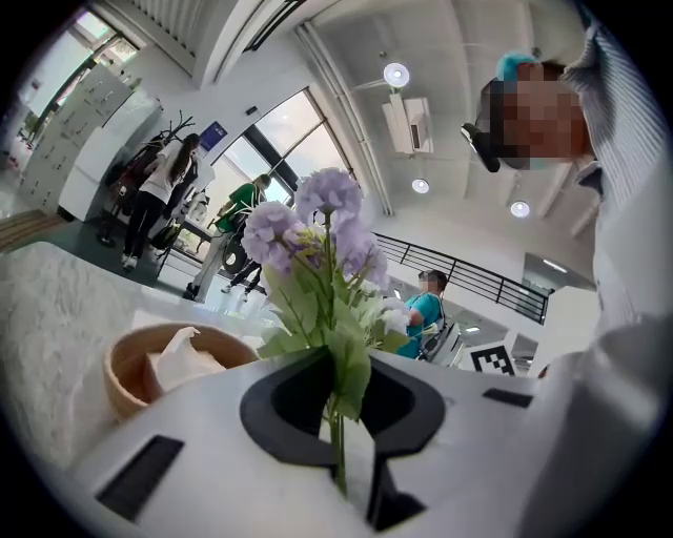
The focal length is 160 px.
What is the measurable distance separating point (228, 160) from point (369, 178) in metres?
4.050

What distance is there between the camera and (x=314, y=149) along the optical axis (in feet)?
11.144

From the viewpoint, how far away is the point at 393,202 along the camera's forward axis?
5800mm

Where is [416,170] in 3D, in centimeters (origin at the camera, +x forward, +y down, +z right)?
(455.2, -333.0, 279.7)

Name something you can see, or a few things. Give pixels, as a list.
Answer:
- stem (337, 432)
- wooden bowl (125, 369)

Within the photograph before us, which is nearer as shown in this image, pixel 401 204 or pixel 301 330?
pixel 301 330

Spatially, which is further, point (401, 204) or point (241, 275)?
point (401, 204)

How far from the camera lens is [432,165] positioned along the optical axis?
408.1 cm

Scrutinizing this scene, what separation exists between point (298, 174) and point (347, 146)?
66.37 inches

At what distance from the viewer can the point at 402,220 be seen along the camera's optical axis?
17.684ft

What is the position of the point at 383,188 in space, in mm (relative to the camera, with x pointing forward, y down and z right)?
(4834, -2660, 1619)

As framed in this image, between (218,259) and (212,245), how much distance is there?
16.6 cm

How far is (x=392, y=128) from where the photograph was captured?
3.092 metres

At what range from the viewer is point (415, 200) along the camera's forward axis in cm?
537.1

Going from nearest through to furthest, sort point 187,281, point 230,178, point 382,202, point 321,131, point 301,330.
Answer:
point 301,330
point 187,281
point 230,178
point 321,131
point 382,202

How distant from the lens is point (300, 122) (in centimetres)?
276.6

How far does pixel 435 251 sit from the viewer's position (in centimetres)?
441.2

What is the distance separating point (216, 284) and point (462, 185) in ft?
23.223
